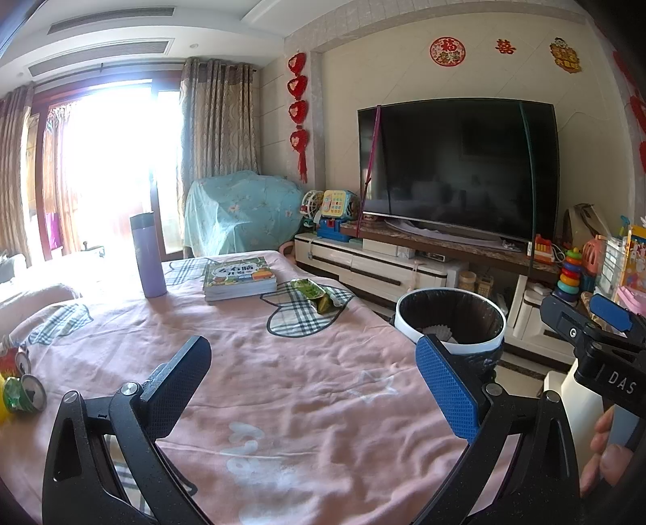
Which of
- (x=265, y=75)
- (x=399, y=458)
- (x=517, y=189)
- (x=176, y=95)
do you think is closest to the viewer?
(x=399, y=458)

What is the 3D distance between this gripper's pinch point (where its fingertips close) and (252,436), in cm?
16.3

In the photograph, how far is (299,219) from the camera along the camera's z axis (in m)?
1.921

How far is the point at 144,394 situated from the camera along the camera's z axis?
61 mm

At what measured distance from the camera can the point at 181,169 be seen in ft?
6.776

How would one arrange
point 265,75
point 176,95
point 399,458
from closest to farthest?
point 399,458, point 176,95, point 265,75

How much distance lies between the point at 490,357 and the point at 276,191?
6.243 feet

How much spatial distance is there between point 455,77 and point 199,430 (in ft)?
5.841

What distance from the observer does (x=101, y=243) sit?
2.662 m

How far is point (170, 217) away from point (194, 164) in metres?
0.607

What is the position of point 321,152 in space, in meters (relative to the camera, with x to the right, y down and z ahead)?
(0.088, -0.951, 1.940)

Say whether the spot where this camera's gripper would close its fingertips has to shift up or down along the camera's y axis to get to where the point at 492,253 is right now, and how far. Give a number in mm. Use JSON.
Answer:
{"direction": "up", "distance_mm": 92}

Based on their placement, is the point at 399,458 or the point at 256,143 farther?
the point at 256,143

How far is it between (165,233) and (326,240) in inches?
68.96

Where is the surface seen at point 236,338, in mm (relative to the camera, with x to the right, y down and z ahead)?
(-117, 115, 370)

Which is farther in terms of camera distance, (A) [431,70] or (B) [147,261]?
(A) [431,70]

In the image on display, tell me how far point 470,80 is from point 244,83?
2.346 m

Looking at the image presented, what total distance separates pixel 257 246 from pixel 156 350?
4.870 feet

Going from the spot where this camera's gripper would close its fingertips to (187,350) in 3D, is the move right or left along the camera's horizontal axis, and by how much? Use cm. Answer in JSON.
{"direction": "left", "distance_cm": 4.9}

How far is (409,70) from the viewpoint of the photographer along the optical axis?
3.824 feet

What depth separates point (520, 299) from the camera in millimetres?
837

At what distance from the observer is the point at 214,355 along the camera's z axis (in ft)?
1.070

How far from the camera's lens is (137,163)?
275.9 centimetres

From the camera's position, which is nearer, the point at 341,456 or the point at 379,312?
the point at 341,456

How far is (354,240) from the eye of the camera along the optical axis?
5.252 ft

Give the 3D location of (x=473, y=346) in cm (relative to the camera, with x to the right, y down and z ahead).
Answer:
(22.0, 10.9, 27.2)

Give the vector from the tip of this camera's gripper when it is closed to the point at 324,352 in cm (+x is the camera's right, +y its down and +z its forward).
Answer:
(2.0, 8.7, 20.6)
